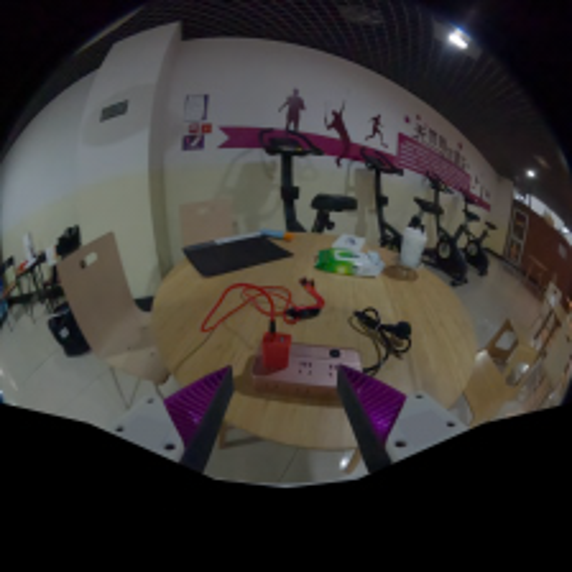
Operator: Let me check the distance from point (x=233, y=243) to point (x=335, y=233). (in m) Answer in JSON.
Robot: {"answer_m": 2.01}
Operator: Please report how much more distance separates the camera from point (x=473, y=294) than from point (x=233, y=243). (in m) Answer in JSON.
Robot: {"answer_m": 1.46}
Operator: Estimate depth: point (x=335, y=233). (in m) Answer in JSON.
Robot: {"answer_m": 2.58}
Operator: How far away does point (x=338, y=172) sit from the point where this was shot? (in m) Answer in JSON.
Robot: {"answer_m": 2.19}
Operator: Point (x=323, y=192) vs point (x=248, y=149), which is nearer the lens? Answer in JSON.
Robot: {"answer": "point (x=248, y=149)"}
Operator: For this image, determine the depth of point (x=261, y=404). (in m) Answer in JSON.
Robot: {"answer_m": 0.28}
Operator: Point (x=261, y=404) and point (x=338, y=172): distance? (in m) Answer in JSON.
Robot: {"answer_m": 2.45}
